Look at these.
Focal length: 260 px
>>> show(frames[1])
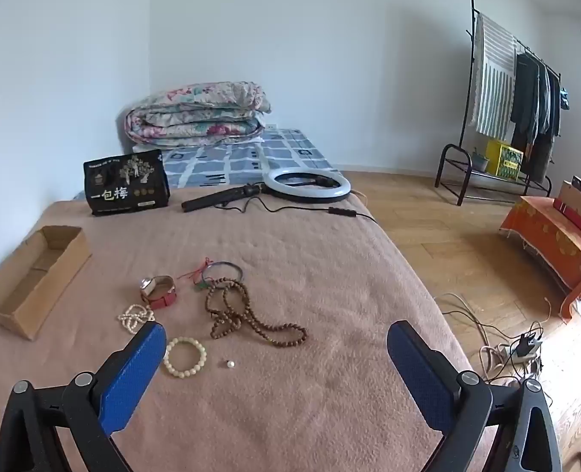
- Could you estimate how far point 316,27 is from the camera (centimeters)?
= 132.6
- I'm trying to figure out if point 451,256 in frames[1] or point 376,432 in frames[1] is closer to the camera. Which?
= point 376,432 in frames[1]
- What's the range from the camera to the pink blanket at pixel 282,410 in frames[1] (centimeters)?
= 24.2
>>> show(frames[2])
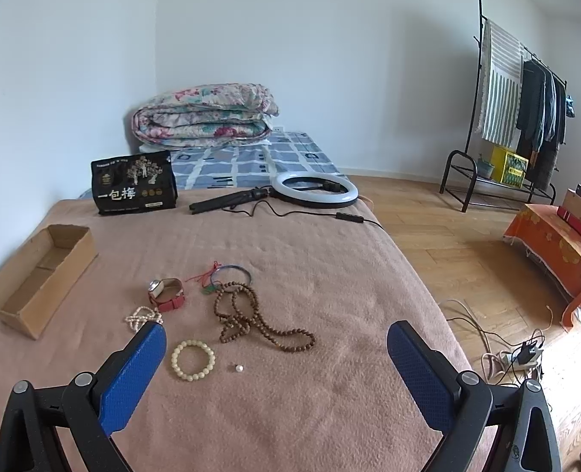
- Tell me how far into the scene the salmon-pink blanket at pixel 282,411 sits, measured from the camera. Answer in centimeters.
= 24.6
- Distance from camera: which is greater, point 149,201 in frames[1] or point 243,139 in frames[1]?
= point 243,139 in frames[1]
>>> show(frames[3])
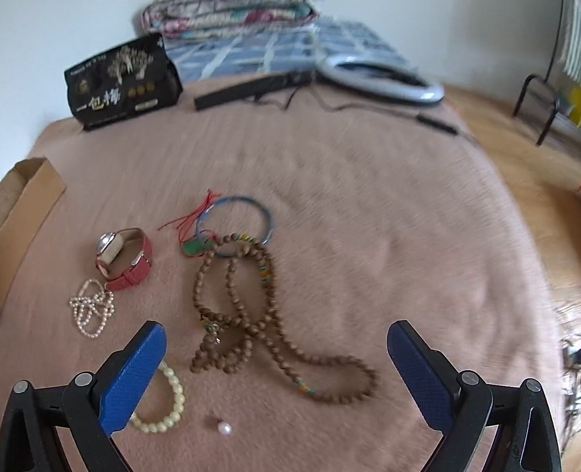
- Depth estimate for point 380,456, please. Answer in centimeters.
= 12.2
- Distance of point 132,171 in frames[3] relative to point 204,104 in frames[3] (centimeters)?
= 16.8
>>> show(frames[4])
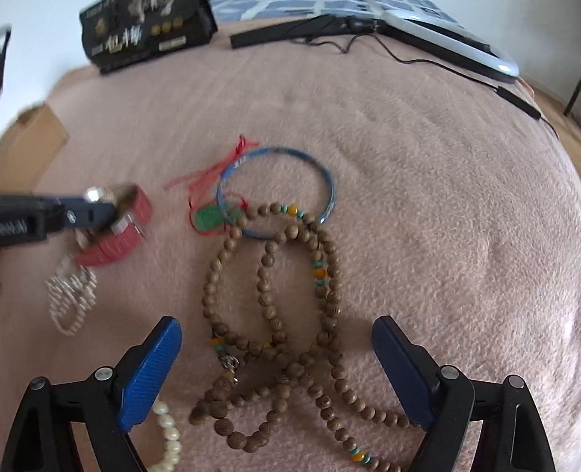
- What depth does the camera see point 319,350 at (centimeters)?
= 10.8
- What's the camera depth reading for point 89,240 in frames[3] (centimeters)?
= 23.4
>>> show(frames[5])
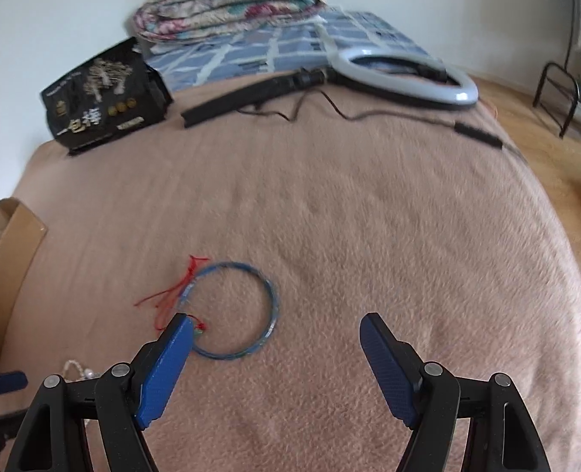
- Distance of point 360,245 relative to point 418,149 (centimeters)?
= 14.0
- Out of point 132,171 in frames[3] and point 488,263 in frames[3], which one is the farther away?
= point 132,171 in frames[3]
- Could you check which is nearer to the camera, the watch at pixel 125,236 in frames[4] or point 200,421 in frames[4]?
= point 200,421 in frames[4]
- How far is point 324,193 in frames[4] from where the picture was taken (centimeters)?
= 15.2
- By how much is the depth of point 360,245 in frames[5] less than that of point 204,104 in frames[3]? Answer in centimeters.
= 19.2
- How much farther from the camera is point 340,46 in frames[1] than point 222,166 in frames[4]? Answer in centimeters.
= 124.2
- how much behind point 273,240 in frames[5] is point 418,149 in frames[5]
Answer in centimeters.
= 4.5
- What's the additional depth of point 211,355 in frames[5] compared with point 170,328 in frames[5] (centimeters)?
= 5.3
